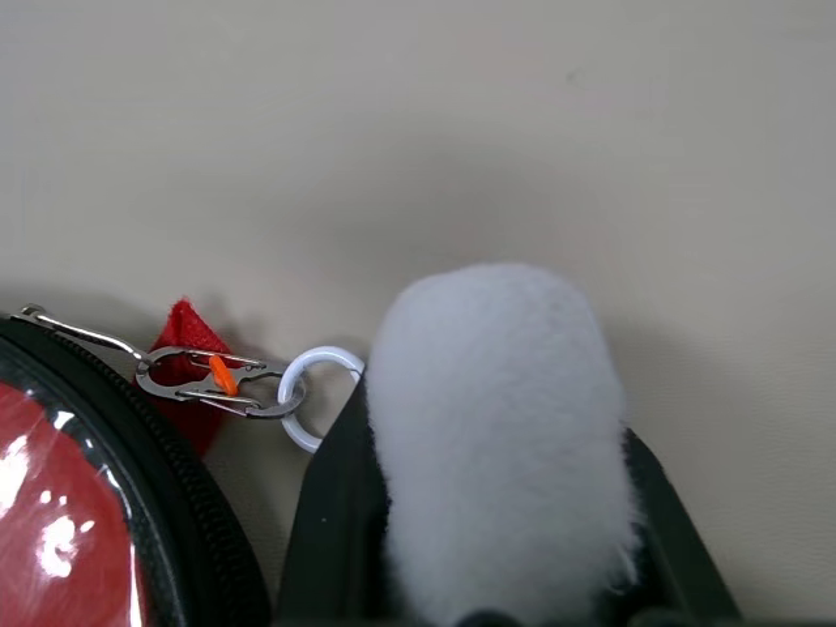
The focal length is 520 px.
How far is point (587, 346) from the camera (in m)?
0.066
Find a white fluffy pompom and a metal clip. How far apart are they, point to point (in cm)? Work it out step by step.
White fluffy pompom: pixel (490, 418), depth ≈ 6.0 cm
Metal clip: pixel (208, 382), depth ≈ 11.6 cm
Difference across the image ≈ 5.5 cm
Depth difference = 11.6 - 6.0 = 5.6 cm
Straight-line distance = √(difference across the image² + depth difference²) = √(5.5² + 5.6²) = 7.8 cm
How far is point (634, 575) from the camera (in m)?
0.058
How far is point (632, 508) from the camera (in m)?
0.061
